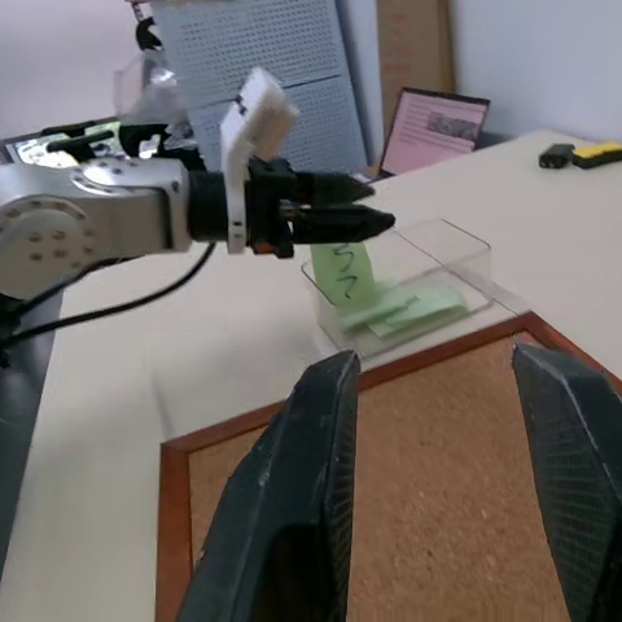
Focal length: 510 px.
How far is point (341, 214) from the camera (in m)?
0.38
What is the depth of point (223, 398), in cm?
39.3
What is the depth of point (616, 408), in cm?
7.0
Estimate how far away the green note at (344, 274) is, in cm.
45.6
